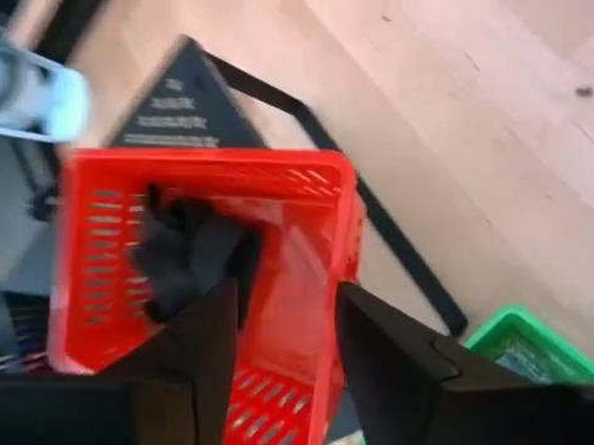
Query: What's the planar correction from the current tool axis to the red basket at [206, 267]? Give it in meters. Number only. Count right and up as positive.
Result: [-0.028, -0.022]
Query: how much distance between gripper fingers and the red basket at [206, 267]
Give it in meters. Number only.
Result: 0.073
